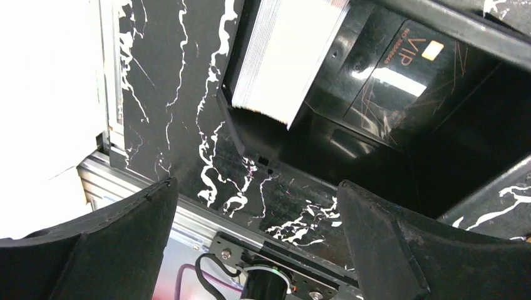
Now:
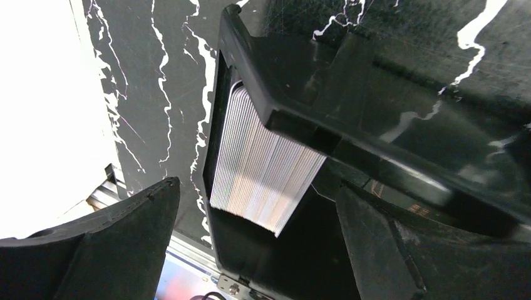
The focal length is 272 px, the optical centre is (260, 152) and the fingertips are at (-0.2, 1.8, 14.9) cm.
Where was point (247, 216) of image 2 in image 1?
[264, 110]
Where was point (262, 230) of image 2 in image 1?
[276, 125]
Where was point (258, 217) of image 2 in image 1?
[276, 107]
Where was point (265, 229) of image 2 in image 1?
[279, 122]
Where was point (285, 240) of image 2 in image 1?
[294, 139]
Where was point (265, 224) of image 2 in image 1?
[280, 117]
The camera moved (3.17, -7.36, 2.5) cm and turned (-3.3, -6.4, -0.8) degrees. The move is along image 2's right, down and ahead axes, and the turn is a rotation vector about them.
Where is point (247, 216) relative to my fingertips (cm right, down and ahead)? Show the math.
Match in image 1: (264, 110)
Lens distortion: small
Without the rotation = (264, 110) rotated by (3.3, 6.4, 0.8) degrees = (295, 94)
Shift in y = 94 - 216 = -122 px
Pixels from centre = 94 - 152 = -58 px
Depth = (focal length * move down - pixels from centre * move ahead) / shift = (272 * (-7.36) - (-58) * 2.5) / (-122) = (-2001.92 - (-145)) / (-122) = -1856.92 / (-122) = 15.2 cm
Right of the camera = (x - centre x) * depth / focal length = (247 - 260) * 15.2 / 272 = -0.7 cm
Down from the camera = (y - centre y) * depth / focal length = (216 - 152) * 15.2 / 272 = 3.6 cm
Offset = (right, down, depth) - fingertips = (-0.7, 3.6, 15.2) - (-0.2, 1.8, 14.9) = (-0.5, 1.8, 0.3) cm
Is that point where the fingertips would close? maybe
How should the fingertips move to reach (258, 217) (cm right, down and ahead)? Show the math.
Match in image 1: (276, 107)
Lens distortion: small
Without the rotation = (276, 107) rotated by (3.3, 6.4, 0.8) degrees = (308, 90)
Shift in y = 90 - 217 = -127 px
Pixels from centre = 90 - 152 = -62 px
Depth = (focal length * move down - pixels from centre * move ahead) / shift = (272 * (-7.36) - (-62) * 2.5) / (-127) = (-2001.92 - (-155)) / (-127) = -1846.92 / (-127) = 14.5 cm
Right of the camera = (x - centre x) * depth / focal length = (258 - 260) * 14.5 / 272 = -0.1 cm
Down from the camera = (y - centre y) * depth / focal length = (217 - 152) * 14.5 / 272 = 3.5 cm
Offset = (right, down, depth) - fingertips = (-0.1, 3.5, 14.5) - (-0.2, 1.8, 14.9) = (0.1, 1.7, -0.4) cm
Is that point where the fingertips would close? yes
